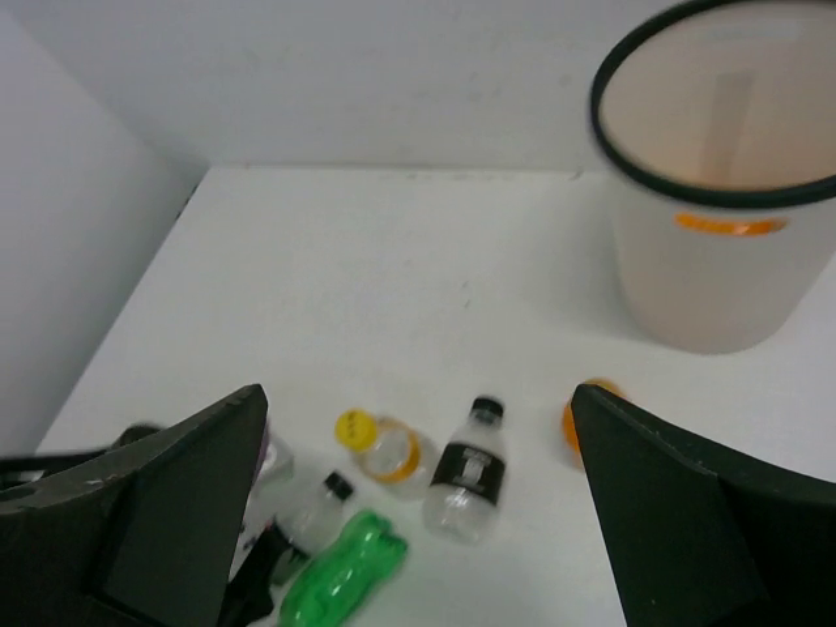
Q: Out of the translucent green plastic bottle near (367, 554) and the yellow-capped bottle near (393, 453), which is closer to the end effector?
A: the yellow-capped bottle
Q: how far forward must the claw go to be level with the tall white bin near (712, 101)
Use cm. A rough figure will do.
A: Approx. 33 cm.
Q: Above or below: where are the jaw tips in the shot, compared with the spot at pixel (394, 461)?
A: The jaw tips appear above the spot at pixel (394, 461) in the shot.
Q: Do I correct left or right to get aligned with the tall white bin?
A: Right for the tall white bin.
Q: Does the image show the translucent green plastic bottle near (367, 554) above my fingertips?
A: No.
